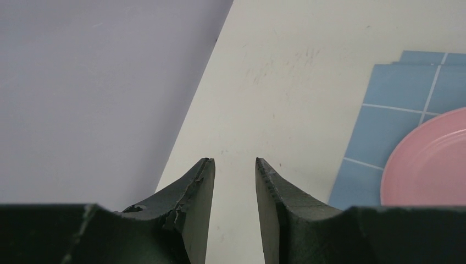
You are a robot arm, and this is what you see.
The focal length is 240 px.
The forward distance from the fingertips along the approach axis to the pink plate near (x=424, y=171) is 2 inches.
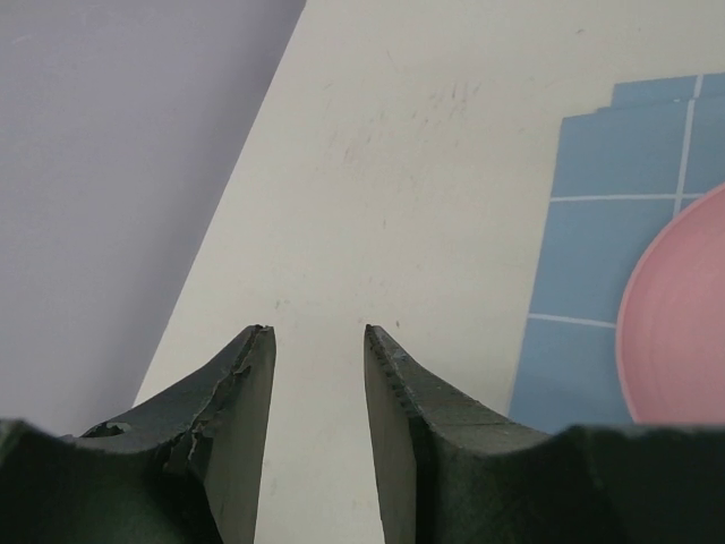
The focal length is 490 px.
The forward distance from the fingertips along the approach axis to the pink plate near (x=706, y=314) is 3 inches.
